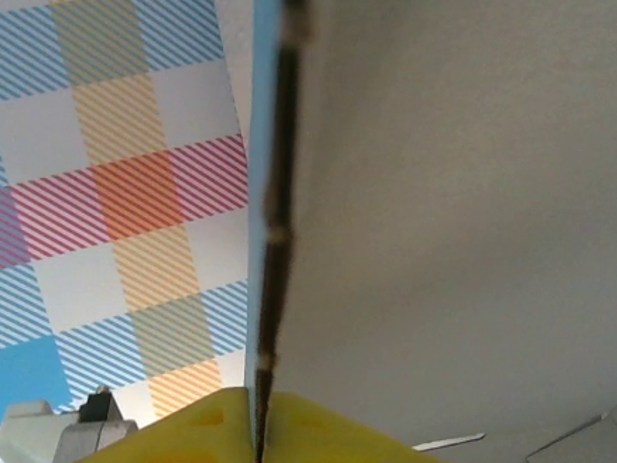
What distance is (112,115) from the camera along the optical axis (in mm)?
587

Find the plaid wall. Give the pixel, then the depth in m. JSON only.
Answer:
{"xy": [14, 83], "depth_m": 0.545}

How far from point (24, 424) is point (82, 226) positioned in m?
0.449

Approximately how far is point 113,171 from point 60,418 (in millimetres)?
458

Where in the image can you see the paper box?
(480, 154)

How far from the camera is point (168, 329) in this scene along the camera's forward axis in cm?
65.5

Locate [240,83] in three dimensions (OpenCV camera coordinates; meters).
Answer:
(-0.067, -0.145, 0.537)

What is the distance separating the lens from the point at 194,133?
0.623m

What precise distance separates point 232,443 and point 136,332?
0.606 metres

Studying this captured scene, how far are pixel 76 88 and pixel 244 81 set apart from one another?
7.70 inches

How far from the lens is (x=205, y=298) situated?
0.664 metres

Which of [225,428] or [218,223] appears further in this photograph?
[218,223]

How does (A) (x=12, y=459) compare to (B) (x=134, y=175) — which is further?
(B) (x=134, y=175)

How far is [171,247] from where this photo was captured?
2.092 feet

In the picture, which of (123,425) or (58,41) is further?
(58,41)

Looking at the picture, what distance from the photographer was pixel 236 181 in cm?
65.1

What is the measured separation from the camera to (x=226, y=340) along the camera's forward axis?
68.4cm

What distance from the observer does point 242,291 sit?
67.9 cm

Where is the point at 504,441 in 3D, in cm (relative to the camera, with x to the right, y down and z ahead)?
(6.3, 6.8, 19.0)
